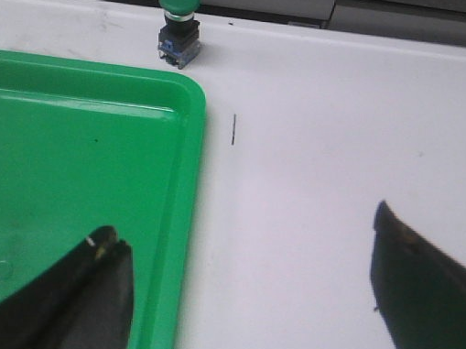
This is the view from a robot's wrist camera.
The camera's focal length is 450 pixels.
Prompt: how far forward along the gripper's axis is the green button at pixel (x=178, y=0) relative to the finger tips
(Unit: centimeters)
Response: Around 34.5 cm.

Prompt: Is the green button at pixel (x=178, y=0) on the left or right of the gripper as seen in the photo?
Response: Left.

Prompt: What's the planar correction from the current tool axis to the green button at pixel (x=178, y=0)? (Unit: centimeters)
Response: Left: 6.3 cm and up: 3.8 cm.

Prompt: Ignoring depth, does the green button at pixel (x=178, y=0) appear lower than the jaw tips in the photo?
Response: No.

